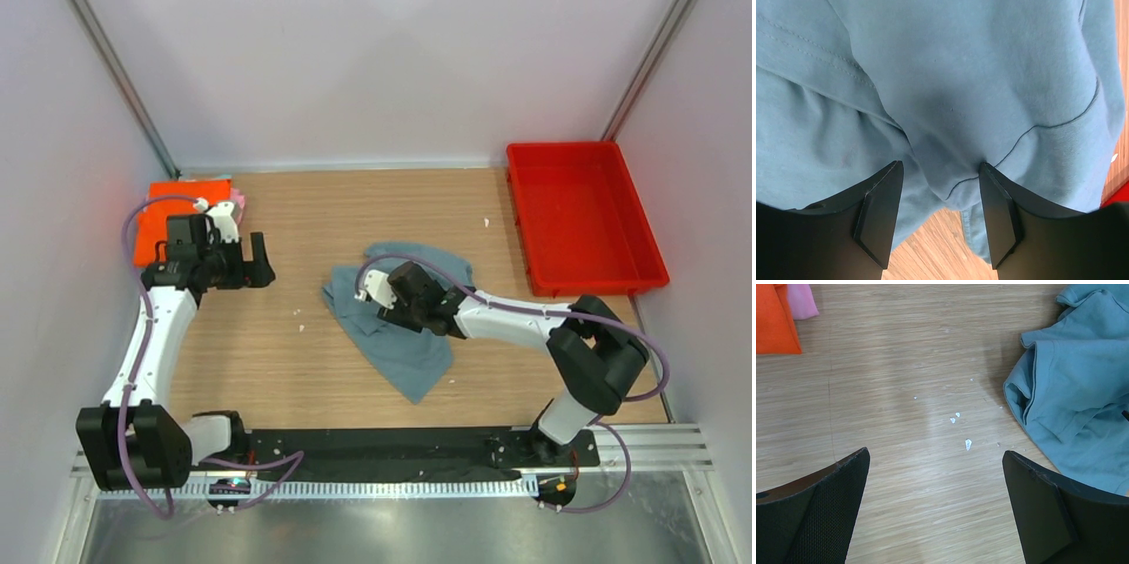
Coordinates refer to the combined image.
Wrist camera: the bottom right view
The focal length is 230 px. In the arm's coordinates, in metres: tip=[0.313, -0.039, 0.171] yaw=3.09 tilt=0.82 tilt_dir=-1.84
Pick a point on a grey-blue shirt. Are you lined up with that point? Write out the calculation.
Grey-blue shirt: pixel (1070, 401)
Going straight down, the gripper lands at: (912, 429)
Gap right in the image ≈ 0.225 m
Gap up in the image ≈ 0.038 m
Image right, in the arm's axes = (cos(yaw), sin(yaw)) = (cos(3.09), sin(3.09)) = (-0.999, 0.052)
Image up, in the arm's axes = (-sin(yaw), cos(yaw)) = (-0.052, -0.999)
Move = gap right · image right + gap up · image up = 0.225 · (-0.999, 0.052) + 0.038 · (-0.052, -0.999) = (-0.227, -0.026) m
New position = tip + move = (0.313, -0.039) + (-0.227, -0.026) = (0.086, -0.065) m
Distance to move = √((-0.227)² + (-0.026)²) = 0.228 m
Lined up (within 0.02 m)? 0.228 ≥ 0.02, so no
